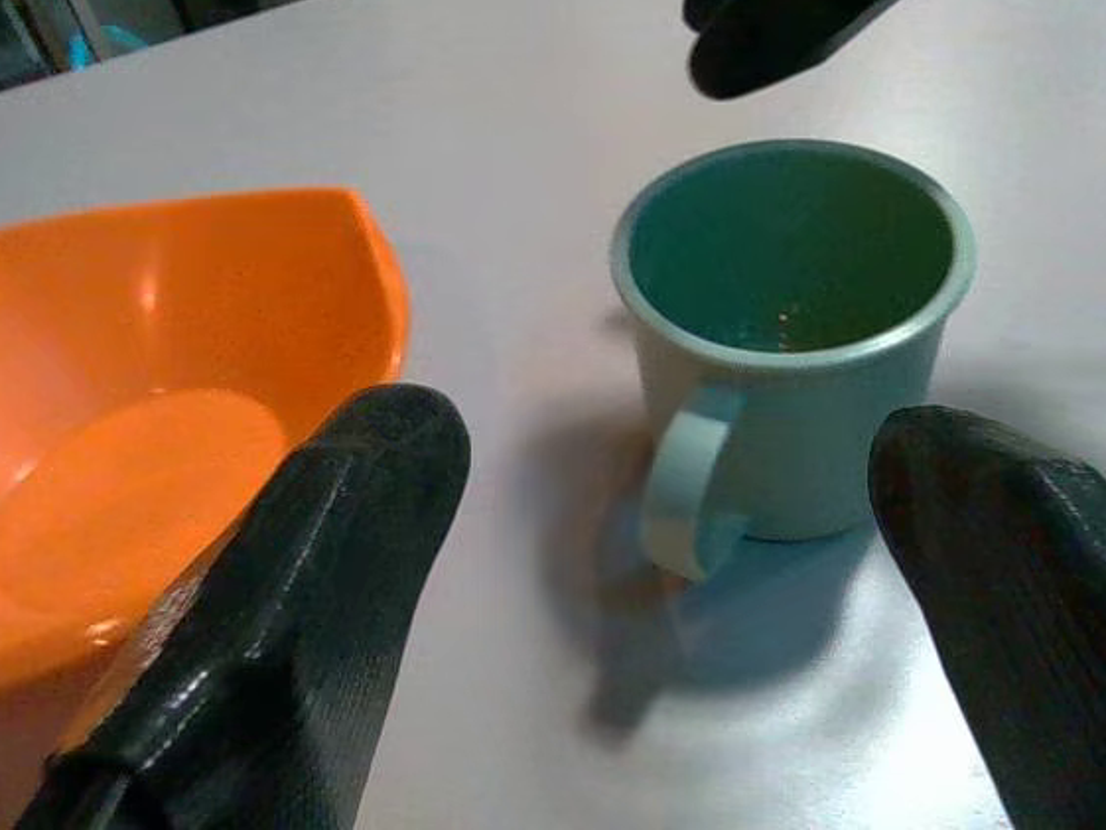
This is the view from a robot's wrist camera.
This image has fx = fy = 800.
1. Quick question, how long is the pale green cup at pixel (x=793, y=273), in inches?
4.2in, roughly.
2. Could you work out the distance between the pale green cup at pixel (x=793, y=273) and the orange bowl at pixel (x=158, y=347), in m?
0.214m or so.
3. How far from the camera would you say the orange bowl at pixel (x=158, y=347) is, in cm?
It's 27.5cm away.
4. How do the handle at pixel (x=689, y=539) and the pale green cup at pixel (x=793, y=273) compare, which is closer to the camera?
The handle sits closer.
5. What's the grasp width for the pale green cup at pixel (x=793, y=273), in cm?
Probably around 7.0cm.
